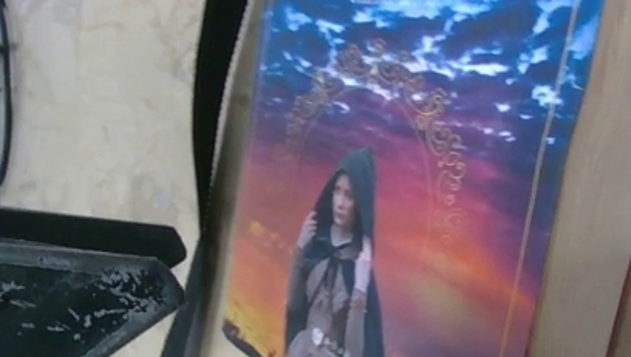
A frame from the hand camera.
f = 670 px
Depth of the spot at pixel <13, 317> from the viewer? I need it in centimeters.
About 16 centimeters

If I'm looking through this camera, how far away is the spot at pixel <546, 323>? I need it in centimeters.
About 13 centimeters

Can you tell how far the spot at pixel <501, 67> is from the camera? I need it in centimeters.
About 14 centimeters

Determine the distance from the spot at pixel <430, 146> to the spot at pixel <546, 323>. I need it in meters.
About 0.05 meters

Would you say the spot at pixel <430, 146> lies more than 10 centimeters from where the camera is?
Yes

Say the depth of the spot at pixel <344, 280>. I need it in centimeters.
About 19 centimeters

